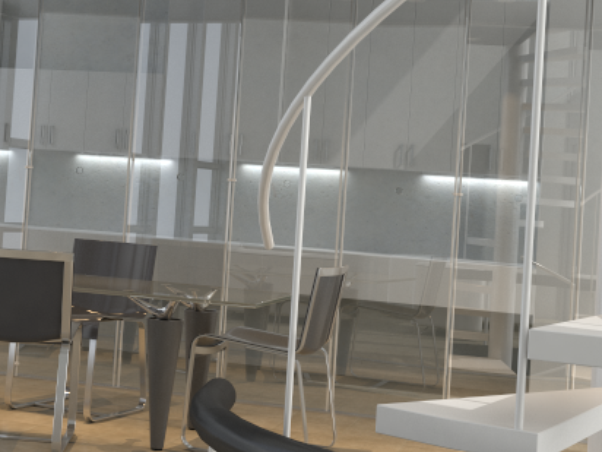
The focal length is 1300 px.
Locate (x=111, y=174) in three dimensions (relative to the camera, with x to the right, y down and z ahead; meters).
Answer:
(-1.18, -0.32, 8.01)

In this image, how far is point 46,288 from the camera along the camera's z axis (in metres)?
5.80

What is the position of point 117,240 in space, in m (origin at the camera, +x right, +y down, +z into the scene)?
(-1.14, 0.09, 8.01)

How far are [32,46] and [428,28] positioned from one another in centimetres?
248

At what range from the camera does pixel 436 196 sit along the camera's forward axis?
758 centimetres

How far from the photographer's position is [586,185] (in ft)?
24.5

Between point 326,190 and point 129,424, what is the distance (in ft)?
6.19

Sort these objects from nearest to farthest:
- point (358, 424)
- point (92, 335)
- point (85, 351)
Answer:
point (92, 335) < point (358, 424) < point (85, 351)

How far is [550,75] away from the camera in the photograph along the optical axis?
749 cm

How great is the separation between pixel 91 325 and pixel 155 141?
63.6 inches

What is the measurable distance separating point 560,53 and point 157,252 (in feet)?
8.67

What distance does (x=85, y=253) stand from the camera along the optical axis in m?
7.43

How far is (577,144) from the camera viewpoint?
7.48 metres

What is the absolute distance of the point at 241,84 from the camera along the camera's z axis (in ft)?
25.6

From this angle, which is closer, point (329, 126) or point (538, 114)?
point (538, 114)

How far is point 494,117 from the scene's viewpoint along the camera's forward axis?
7525mm

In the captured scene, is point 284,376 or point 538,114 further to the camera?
point 284,376

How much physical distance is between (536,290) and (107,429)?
101 inches

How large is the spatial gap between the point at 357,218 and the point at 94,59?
193cm

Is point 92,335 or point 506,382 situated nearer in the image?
point 92,335

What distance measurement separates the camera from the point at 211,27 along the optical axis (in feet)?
25.8

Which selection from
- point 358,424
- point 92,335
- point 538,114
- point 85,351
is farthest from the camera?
point 85,351

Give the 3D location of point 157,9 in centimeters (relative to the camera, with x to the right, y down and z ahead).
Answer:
(-89, -134, 796)
